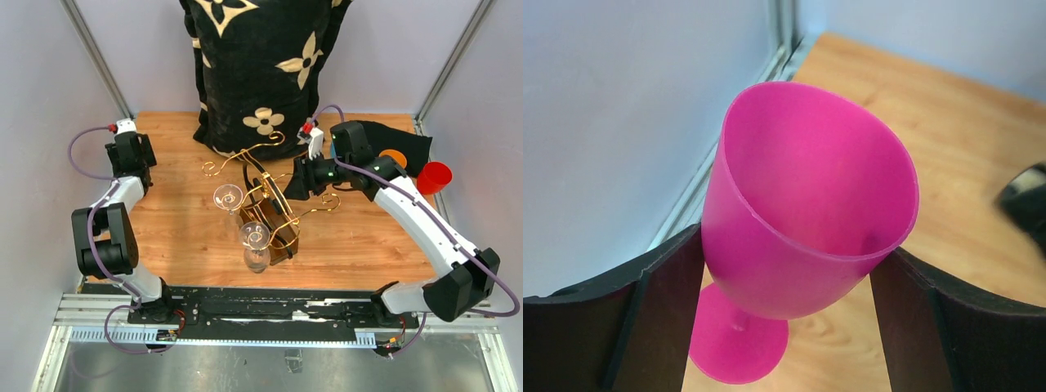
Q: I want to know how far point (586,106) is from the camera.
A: 22.0 cm
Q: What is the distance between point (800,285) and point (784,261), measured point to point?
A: 1.3 cm
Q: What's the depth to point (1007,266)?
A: 29.4 cm
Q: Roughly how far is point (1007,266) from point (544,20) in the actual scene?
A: 39.5 cm
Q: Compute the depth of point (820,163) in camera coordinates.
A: 15.4 cm
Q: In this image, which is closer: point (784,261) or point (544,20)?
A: point (784,261)
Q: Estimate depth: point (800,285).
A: 10.1 cm
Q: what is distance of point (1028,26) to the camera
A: 31.2 cm
